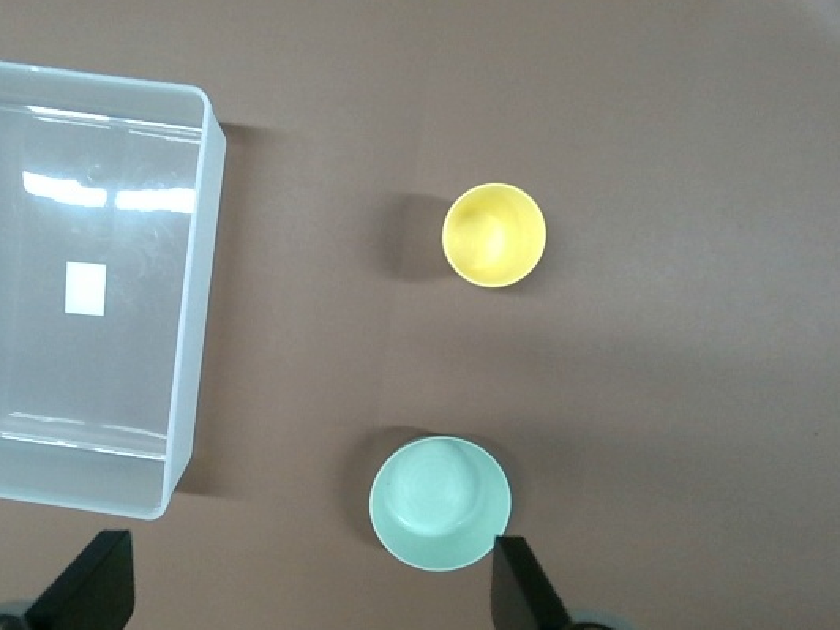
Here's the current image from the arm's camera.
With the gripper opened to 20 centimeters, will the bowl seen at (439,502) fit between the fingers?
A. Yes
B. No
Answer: A
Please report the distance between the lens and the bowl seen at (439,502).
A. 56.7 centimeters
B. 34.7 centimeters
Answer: A
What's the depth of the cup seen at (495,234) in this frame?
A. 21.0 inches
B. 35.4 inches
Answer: A
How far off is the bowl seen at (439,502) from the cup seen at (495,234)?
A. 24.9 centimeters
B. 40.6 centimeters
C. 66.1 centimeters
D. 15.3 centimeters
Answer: A
